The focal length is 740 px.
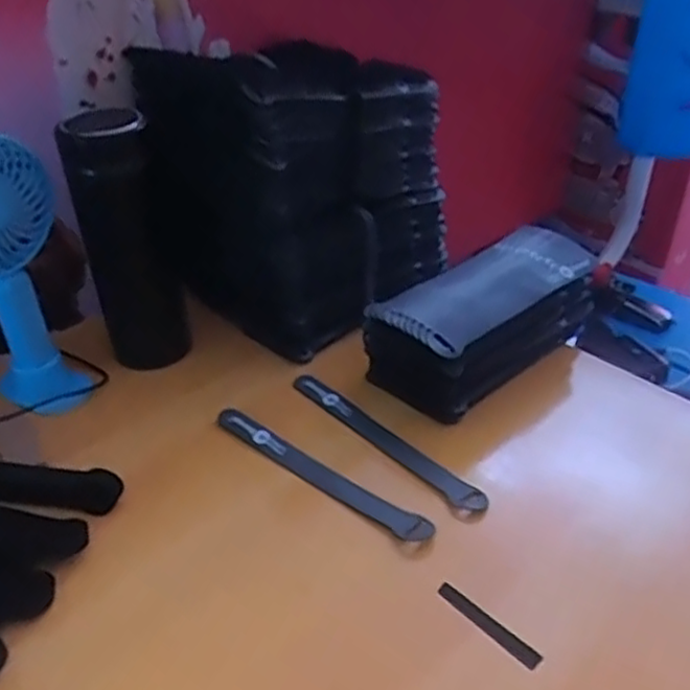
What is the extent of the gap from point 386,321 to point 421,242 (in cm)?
19.0

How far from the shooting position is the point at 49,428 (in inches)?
24.28

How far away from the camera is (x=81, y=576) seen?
47.8 cm

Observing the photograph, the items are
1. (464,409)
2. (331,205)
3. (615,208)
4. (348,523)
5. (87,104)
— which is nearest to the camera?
(348,523)

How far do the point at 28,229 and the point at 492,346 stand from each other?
1.292ft

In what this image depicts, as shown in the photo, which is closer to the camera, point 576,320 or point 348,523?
point 348,523

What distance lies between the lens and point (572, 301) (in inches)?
26.55

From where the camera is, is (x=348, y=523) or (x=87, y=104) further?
(x=87, y=104)

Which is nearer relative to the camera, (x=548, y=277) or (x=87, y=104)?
(x=548, y=277)

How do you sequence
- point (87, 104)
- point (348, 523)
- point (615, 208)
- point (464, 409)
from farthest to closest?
1. point (615, 208)
2. point (87, 104)
3. point (464, 409)
4. point (348, 523)

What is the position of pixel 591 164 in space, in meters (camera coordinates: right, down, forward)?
(0.500, -0.367, 1.501)

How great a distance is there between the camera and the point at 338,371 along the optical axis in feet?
2.130

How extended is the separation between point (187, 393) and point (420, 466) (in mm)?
216

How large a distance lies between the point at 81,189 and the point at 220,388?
20.0 centimetres

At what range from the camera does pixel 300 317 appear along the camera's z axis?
649mm

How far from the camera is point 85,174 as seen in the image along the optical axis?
0.596 metres

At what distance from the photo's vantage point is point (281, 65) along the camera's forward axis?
30.32 inches

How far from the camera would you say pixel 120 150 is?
1.935 ft

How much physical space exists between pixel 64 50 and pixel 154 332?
289mm

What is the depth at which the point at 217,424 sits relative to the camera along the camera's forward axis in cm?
59.6

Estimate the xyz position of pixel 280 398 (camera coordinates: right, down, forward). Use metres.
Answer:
(-0.054, 0.045, 0.618)

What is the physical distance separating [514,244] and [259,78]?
31.9 cm

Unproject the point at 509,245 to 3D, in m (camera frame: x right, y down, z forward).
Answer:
(0.153, -0.093, 0.688)
